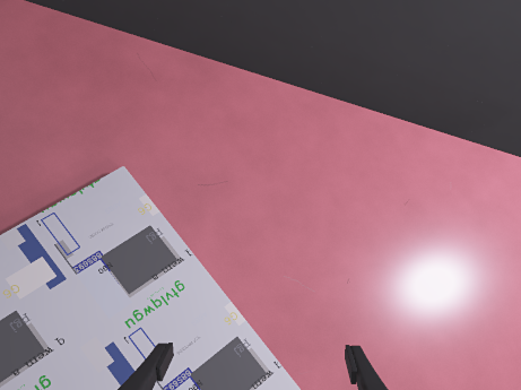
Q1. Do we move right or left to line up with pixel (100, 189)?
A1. left

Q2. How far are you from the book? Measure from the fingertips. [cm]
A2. 13.4

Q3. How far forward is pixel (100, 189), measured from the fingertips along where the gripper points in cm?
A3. 12.2

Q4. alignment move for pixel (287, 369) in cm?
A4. right 1.4 / down 6.7

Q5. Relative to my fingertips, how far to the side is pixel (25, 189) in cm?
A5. left 16.4

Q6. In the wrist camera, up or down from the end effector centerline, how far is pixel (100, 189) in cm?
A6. up 4.7

